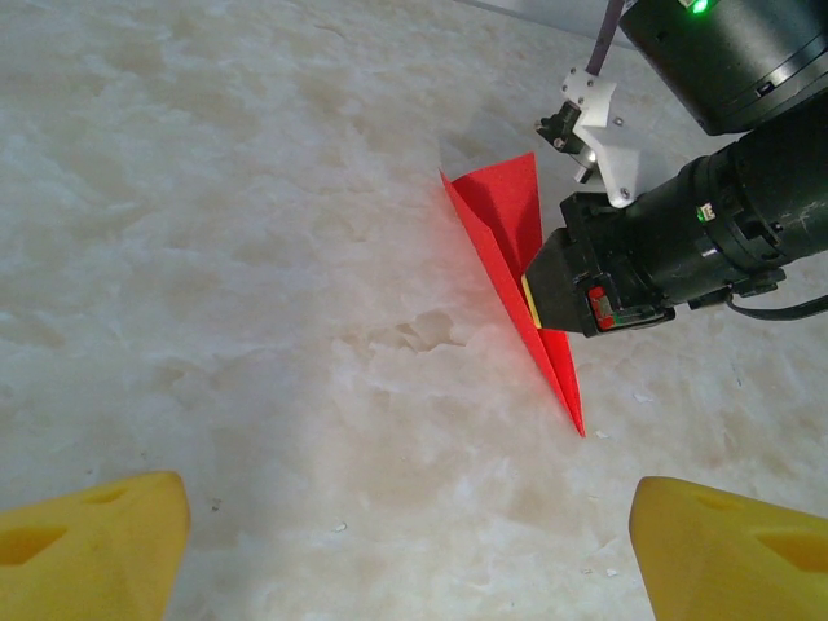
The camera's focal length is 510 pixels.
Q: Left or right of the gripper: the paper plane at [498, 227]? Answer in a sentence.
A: In the photo, the paper plane at [498, 227] is found to the right of the gripper.
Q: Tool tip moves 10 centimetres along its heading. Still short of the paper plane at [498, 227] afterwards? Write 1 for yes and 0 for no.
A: 1
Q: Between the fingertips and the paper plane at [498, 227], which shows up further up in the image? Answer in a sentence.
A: The paper plane at [498, 227] is further up in the image.
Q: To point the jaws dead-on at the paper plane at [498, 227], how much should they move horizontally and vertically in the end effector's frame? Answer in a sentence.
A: To line the gripper up with the paper plane at [498, 227] in its own frame, it should move 6.4 centimetres right and 3.1 centimetres down.
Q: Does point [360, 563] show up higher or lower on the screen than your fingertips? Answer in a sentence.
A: In the picture, point [360, 563] appears lower than the fingertips.
